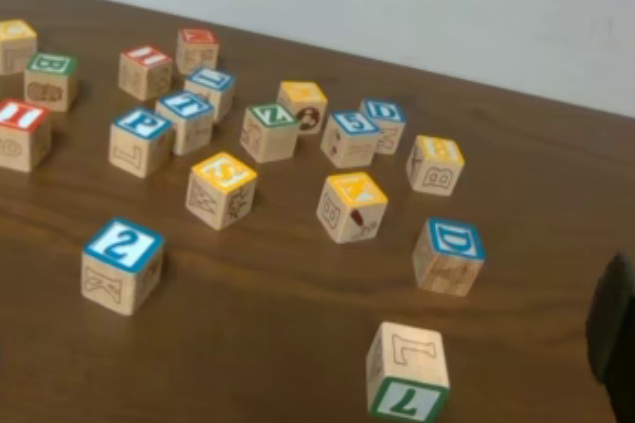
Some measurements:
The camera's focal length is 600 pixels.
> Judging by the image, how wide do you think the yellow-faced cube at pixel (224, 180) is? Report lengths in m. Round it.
0.05 m.
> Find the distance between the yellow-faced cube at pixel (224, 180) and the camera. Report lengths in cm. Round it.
35 cm.
